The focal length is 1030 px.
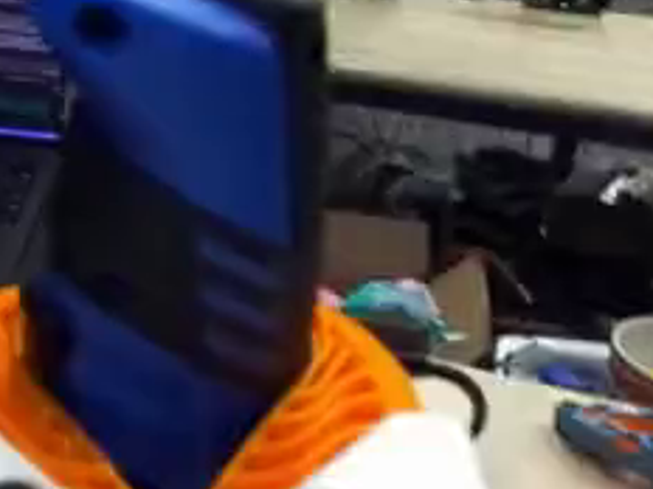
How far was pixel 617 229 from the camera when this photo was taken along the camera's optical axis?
8.775 ft

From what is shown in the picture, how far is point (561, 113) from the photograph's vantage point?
2134mm

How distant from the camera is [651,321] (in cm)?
103.4

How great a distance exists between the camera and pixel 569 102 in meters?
2.133

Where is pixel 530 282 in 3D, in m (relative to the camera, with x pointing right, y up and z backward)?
(0.497, -0.094, -2.714)

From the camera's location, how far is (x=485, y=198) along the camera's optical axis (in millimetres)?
2811

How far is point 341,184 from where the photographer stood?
2.675 meters

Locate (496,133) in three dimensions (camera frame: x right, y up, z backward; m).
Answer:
(0.602, 0.407, -3.909)

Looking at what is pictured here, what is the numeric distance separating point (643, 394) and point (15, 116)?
0.701 meters

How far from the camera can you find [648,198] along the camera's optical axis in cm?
276.6

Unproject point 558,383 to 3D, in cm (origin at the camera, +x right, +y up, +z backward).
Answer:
(23.5, -14.4, -113.3)

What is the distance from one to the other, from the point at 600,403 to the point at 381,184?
1.913 metres

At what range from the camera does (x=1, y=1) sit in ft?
3.628

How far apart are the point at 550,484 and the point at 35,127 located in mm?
667

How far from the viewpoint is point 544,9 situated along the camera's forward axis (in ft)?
9.409

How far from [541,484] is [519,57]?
5.574 ft
